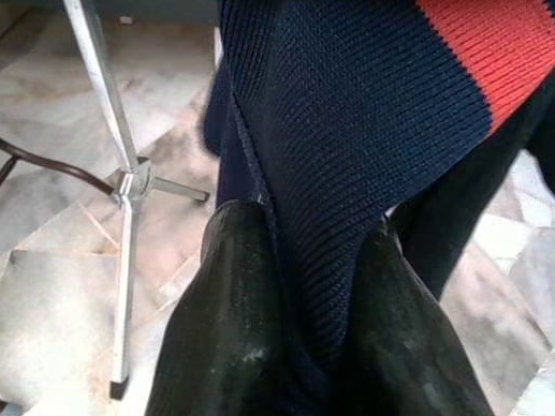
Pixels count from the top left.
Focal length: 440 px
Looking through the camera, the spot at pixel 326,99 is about 6.2 centimeters away.
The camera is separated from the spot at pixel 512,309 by 86.3 centimeters.
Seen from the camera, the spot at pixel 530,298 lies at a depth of 88.1 centimeters.
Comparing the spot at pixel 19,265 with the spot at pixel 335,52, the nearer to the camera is the spot at pixel 335,52.
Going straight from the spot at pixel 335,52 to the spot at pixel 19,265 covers 92.5 centimeters.
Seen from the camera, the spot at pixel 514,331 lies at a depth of 83.6 centimeters.
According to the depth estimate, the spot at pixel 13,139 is 103.5 centimeters from the camera.
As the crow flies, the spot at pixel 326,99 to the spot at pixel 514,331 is 92.4 centimeters.
